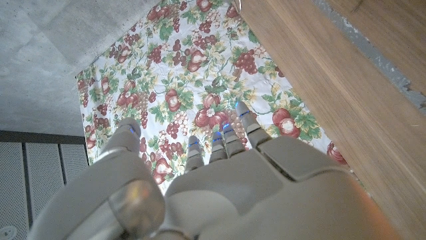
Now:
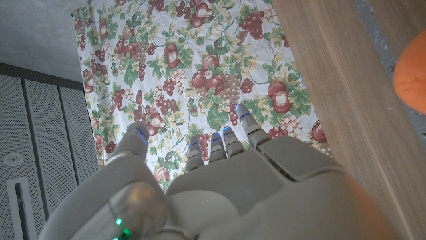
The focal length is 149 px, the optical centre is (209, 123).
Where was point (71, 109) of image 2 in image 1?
[71, 165]
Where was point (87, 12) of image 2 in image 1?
[90, 73]
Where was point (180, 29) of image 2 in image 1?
[178, 75]
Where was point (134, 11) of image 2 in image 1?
[134, 65]
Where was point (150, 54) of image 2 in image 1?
[151, 101]
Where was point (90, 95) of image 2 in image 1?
[92, 150]
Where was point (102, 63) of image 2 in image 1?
[105, 116]
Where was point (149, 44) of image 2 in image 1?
[150, 92]
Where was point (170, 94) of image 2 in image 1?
[175, 137]
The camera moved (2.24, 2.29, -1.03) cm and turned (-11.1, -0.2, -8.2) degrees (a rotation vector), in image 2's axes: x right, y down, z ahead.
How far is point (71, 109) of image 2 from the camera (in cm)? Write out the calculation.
Same point in image 1: (71, 165)
Lens distortion: small
With the camera's turn undone = (71, 165) rotated by (11.1, 0.2, 8.2) degrees = (73, 116)
Shift in y = 116 - 109 = 7 px, too small to triangulate
Depth ≈ 125.0 cm
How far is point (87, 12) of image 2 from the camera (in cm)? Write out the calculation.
Same point in image 1: (90, 73)
Lens distortion: small, but non-square pixels can throw off triangulation
Depth ≈ 75.3 cm
